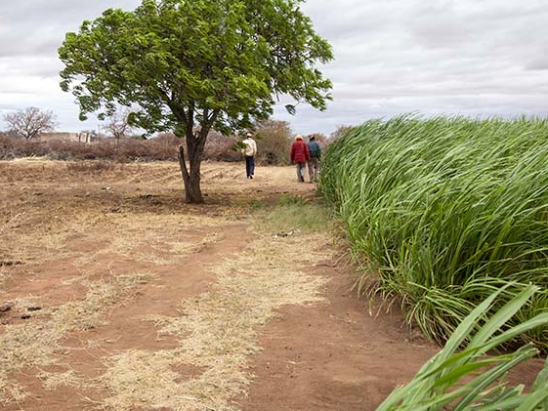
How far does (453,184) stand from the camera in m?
5.27

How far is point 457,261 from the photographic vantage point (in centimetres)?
489

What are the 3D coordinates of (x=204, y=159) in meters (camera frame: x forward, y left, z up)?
(29.56, 4.14, 2.74)

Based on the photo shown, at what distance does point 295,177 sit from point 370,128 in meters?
10.4

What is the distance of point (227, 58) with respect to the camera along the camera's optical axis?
11145mm

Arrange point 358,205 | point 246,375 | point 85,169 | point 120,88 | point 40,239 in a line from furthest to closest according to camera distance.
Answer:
1. point 85,169
2. point 120,88
3. point 40,239
4. point 358,205
5. point 246,375

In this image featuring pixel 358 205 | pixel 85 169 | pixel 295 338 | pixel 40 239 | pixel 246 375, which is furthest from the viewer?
pixel 85 169

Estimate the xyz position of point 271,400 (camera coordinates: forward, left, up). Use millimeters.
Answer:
(3426, 31, -1267)

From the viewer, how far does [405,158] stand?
720 centimetres

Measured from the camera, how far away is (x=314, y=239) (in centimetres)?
823

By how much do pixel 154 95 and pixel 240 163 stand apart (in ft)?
55.2

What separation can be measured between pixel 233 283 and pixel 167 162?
73.4 feet

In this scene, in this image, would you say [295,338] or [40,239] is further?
[40,239]

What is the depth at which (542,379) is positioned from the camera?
5.83ft

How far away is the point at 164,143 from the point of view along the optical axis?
30961mm

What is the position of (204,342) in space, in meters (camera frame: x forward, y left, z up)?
(4.27, 0.59, -1.13)

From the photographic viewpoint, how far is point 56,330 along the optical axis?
4415mm

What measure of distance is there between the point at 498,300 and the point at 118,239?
5702 millimetres

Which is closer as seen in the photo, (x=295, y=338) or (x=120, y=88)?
(x=295, y=338)

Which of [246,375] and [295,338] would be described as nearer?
[246,375]

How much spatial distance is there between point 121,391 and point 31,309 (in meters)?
2.05

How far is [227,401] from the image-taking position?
3359 millimetres

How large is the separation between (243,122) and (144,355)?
8.62 m
